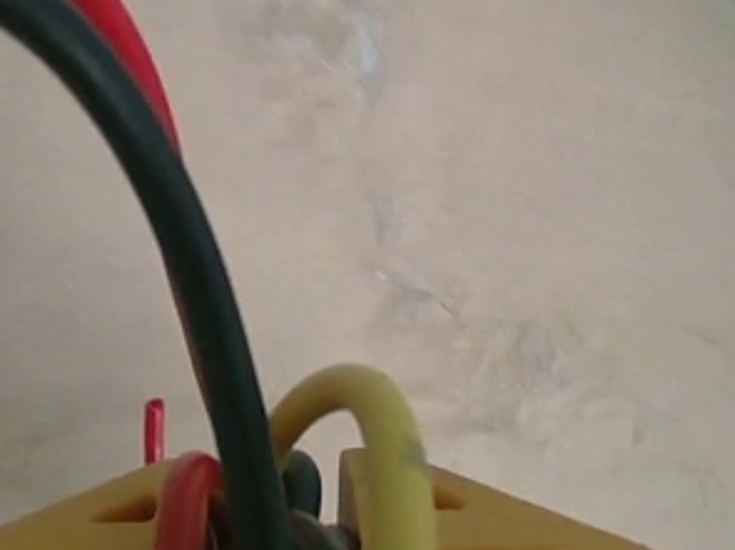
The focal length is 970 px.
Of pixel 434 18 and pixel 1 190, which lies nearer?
pixel 1 190

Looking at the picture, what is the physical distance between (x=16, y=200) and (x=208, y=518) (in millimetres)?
119

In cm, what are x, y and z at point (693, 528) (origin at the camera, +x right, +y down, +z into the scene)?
(10.9, 8.4, 35.4)

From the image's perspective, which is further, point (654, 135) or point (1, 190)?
point (654, 135)

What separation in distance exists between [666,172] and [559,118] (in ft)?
0.194

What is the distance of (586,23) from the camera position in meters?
0.302

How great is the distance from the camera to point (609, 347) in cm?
31.7

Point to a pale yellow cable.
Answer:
[387, 474]

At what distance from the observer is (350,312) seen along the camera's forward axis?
24.4 centimetres

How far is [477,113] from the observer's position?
0.271 metres

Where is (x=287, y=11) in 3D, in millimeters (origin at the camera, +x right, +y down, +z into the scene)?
(-19, -63, 225)

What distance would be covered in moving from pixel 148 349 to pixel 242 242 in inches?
1.29

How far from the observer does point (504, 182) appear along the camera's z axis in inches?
11.04

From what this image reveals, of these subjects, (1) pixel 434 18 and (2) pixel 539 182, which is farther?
(2) pixel 539 182

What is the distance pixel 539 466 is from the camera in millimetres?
297

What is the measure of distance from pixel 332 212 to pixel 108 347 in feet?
0.218

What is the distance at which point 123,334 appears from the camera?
0.202 m

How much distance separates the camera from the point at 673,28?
336 millimetres
